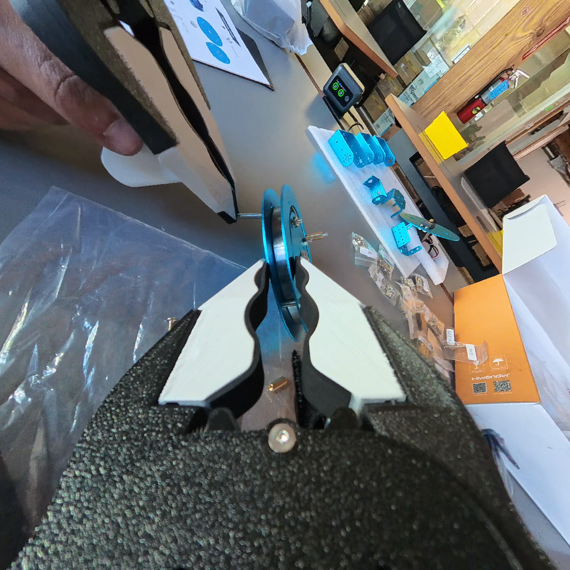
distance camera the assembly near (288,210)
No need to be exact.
156 mm
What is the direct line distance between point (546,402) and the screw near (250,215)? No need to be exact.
520 mm
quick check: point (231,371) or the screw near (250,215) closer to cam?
point (231,371)
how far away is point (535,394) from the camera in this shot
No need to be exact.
269 mm
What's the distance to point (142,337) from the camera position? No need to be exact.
148 mm
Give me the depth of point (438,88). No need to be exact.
1961 mm
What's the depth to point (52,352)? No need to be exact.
123 mm
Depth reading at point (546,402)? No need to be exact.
365 mm
